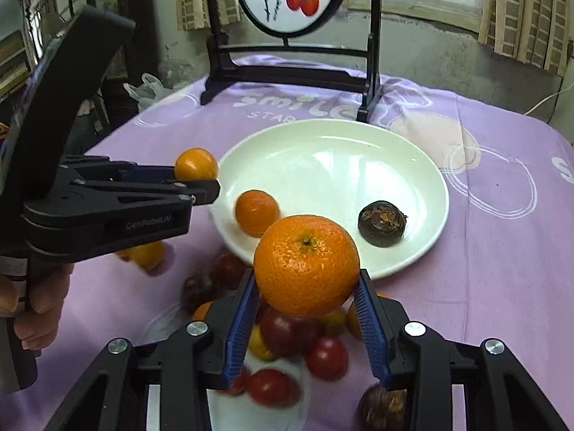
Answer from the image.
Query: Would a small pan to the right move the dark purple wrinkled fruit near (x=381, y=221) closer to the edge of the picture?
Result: no
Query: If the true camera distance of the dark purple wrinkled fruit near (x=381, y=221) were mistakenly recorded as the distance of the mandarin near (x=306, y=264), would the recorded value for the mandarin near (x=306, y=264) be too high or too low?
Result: too high
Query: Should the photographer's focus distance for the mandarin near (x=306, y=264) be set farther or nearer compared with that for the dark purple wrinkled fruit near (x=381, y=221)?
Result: nearer
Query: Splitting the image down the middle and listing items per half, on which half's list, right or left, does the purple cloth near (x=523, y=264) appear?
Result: right
